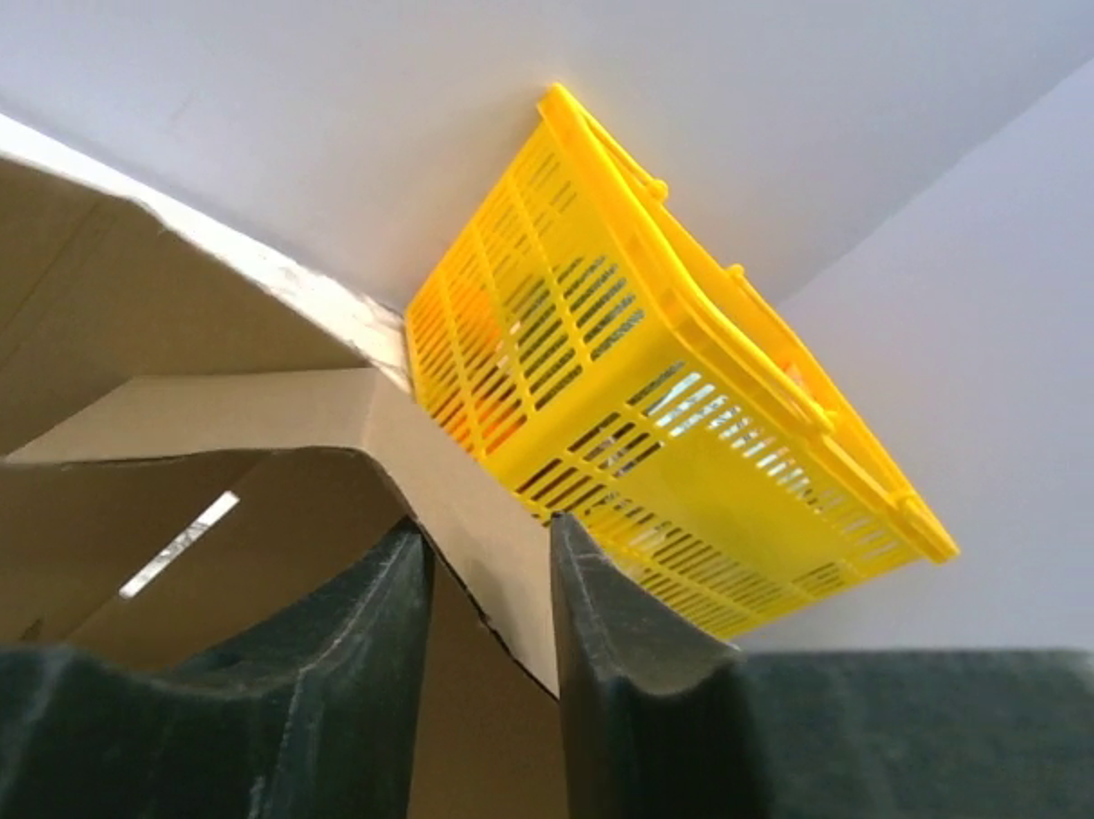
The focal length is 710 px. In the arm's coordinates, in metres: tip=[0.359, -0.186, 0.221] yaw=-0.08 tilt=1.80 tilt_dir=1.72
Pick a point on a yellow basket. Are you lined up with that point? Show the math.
Yellow basket: at (611, 368)
Where the gripper would land if it went straight down: (471, 547)
Error right in the image ~ 0.097 m
Error up in the image ~ 0.243 m
Image right, in the arm's axes = (cos(yaw), sin(yaw)) = (cos(-0.08), sin(-0.08)) = (0.997, -0.080)
Image up, in the arm's axes = (-sin(yaw), cos(yaw)) = (0.080, 0.997)
Move = error right * image right + error up * image up = 0.097 * (0.997, -0.080) + 0.243 * (0.080, 0.997) = (0.116, 0.235) m
Target = tip + move = (0.359, -0.186) + (0.116, 0.235) = (0.475, 0.049) m
Length of the move = sqrt(0.116**2 + 0.235**2) = 0.262 m
Lined up (within 0.02 m)? 0.262 >= 0.02, so no
